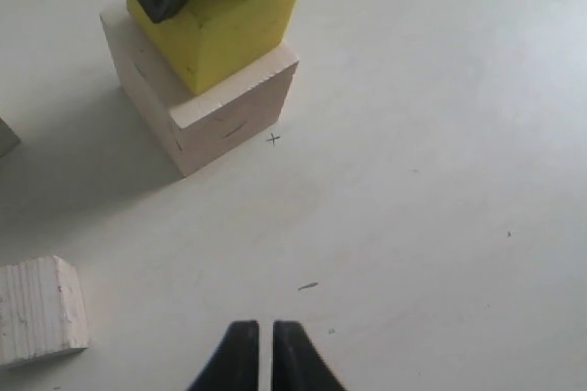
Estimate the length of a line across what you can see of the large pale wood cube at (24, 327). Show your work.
Real size ≈ 5.0 cm
Edges: (12, 266), (32, 361)
Apparent size = √((32 − 12)² + (361 − 266)²) = 97 px
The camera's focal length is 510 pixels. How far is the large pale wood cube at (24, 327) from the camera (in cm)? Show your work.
Distance from the camera = focal length × real size / apparent size = 510 × 5.0 / 97 = 26.3 cm
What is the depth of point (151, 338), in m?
0.314
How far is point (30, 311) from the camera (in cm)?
26.2
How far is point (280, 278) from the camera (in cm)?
33.4
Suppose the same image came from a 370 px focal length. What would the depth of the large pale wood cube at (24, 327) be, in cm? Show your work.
Distance from the camera = focal length × real size / apparent size = 370 × 5.0 / 97 = 19.1 cm
